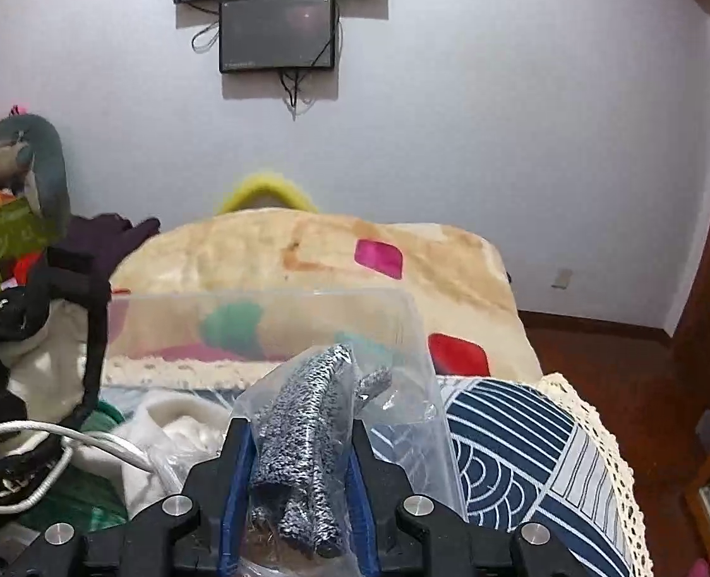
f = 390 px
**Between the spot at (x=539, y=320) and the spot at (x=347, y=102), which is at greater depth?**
spot at (x=539, y=320)

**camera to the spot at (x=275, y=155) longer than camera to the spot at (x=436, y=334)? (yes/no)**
yes

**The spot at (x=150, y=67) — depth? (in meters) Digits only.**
1.17

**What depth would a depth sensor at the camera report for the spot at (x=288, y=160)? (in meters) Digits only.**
1.38

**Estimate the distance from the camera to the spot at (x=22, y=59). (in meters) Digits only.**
1.03

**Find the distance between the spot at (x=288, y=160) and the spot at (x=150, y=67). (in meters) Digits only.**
0.68

